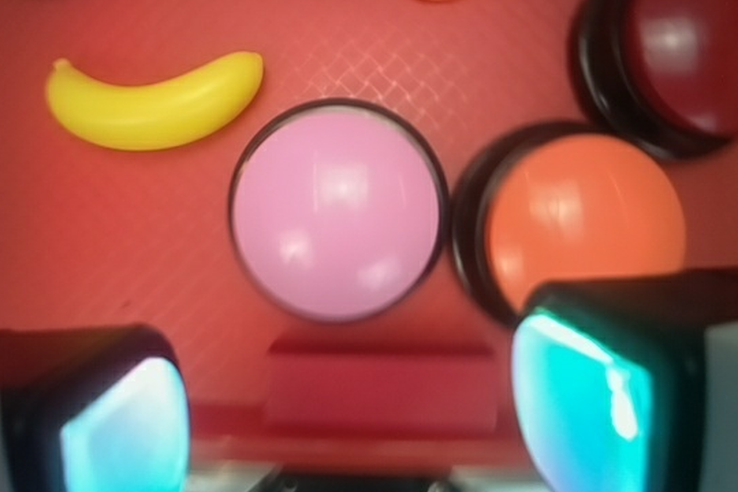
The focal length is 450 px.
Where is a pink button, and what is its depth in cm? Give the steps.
Pixel: (338, 194)
Edge pixels: (231, 211), (442, 211)
Size in pixels = 442 - 231 = 211 px
Physical size ≈ 7.2 cm
Depth = focal length · physical size / size in pixels = 450 · 7.2 / 211 = 15.4 cm
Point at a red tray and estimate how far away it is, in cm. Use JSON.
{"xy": [64, 231], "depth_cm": 18.6}
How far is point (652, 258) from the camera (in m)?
0.151
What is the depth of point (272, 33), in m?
0.187
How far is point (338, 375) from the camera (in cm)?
17.2
